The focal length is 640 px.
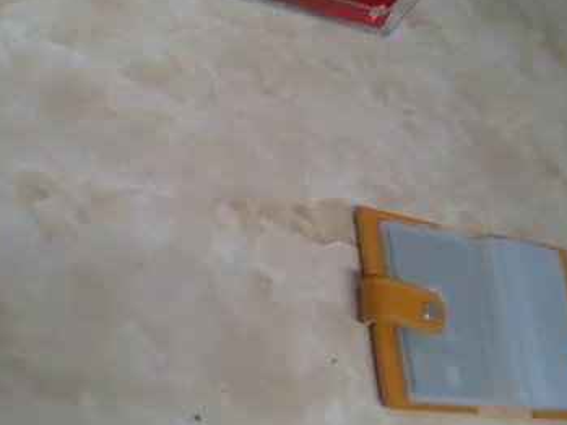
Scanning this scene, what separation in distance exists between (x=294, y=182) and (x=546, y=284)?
0.169 meters

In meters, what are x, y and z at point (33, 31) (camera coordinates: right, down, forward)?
(-0.111, -0.081, 0.276)

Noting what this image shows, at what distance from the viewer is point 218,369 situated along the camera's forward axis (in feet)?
0.849

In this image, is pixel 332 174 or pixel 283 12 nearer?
pixel 332 174

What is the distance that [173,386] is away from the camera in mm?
244

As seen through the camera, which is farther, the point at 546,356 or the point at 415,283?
the point at 546,356

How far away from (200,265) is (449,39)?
0.923 feet

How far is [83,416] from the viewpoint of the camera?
0.717 feet

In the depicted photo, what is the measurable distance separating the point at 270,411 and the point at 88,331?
0.276ft

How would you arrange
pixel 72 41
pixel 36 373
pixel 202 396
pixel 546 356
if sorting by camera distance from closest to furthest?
pixel 36 373 → pixel 202 396 → pixel 72 41 → pixel 546 356

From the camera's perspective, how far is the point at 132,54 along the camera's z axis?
0.303 metres

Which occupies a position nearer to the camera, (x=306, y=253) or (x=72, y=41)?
(x=72, y=41)

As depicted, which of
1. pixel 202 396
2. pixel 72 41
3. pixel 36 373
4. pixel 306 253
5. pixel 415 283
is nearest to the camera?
pixel 36 373

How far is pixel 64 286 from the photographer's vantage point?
23.5cm

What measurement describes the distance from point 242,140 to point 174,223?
0.065 metres

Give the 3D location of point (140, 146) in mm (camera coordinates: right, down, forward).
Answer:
(-64, -29, 283)

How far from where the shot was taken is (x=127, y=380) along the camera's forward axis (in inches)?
9.21

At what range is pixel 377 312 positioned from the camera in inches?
11.96

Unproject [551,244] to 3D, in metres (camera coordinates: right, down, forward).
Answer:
(0.167, 0.021, 0.433)

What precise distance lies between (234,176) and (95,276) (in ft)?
0.300

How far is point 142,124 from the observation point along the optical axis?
289mm

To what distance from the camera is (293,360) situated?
0.924ft

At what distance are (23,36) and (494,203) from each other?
0.291 meters
